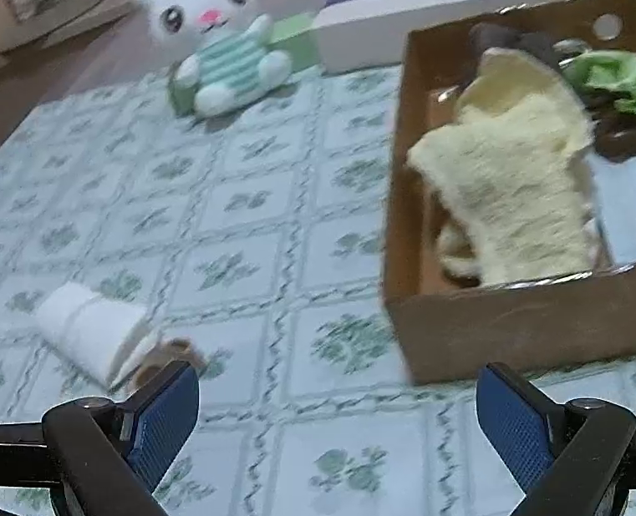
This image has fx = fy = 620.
### Pixel (623, 32) or pixel (435, 255): which one is farther away from the camera?
pixel (623, 32)

### camera to pixel (121, 122) distance pls
Answer in cm. Number only.
75.1

### Between pixel (167, 264) and pixel (21, 76), which is nearer the lens?
pixel (167, 264)

### How far is pixel (231, 315) from me, looking through this camera (cm)? Number only.
41.7

### What's the length of the vector from pixel (435, 255) to pixel (623, 32) (cm)? Number only.
29.9

